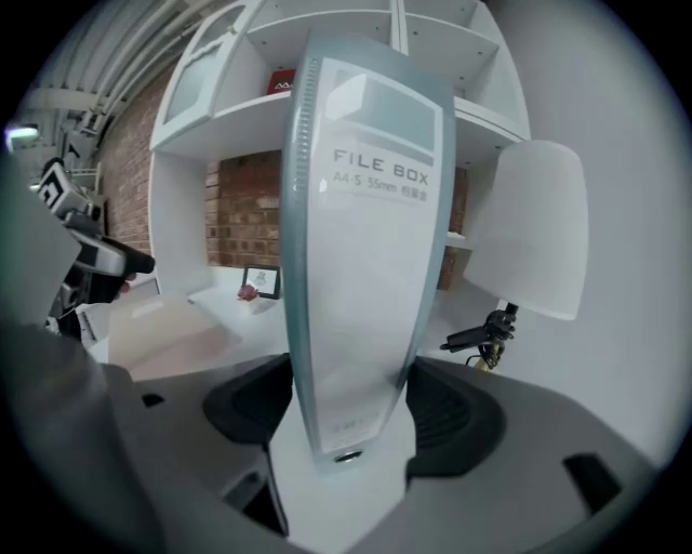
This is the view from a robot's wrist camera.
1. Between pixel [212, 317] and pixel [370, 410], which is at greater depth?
Pixel [212, 317]
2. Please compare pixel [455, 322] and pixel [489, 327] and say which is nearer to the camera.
Pixel [489, 327]
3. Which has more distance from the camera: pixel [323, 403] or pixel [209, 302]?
Pixel [209, 302]
